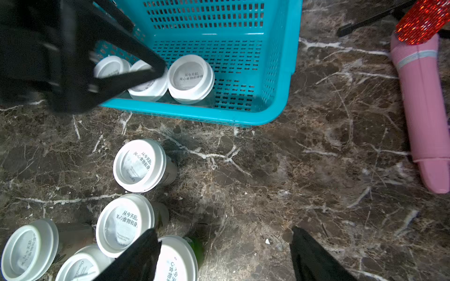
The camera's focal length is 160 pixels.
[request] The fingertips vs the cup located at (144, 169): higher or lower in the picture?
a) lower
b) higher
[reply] a) lower
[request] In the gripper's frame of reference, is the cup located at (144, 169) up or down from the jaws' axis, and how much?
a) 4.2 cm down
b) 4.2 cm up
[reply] a) 4.2 cm down
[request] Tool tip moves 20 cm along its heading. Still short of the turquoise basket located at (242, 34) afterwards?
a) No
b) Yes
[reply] b) Yes
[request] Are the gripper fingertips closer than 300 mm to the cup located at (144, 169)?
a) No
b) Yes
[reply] b) Yes
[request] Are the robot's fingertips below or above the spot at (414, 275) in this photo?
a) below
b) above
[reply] b) above
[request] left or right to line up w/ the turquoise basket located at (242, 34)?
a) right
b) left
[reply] a) right
